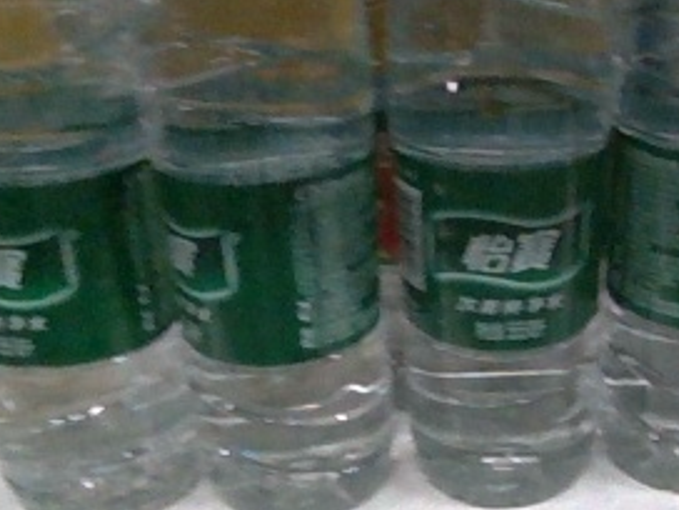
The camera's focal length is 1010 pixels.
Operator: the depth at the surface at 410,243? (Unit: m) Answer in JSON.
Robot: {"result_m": 0.288}
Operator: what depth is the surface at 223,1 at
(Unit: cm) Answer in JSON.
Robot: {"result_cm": 25.7}
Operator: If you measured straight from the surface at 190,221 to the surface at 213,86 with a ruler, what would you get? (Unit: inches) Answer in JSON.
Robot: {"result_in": 1.4}
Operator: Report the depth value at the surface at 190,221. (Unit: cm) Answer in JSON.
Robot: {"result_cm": 27.6}
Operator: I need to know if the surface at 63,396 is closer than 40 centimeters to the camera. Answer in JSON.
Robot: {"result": true}
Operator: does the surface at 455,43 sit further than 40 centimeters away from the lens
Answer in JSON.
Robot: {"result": false}
